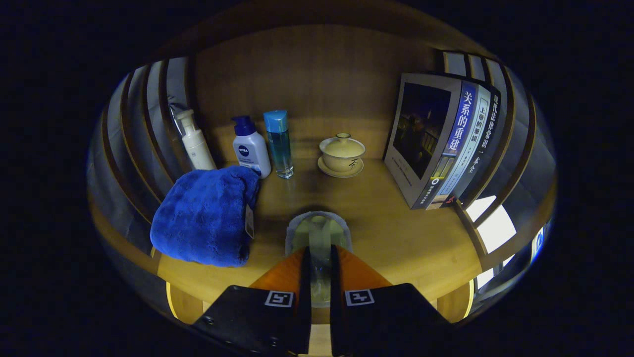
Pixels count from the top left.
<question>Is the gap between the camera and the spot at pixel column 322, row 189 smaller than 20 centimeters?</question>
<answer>nope</answer>
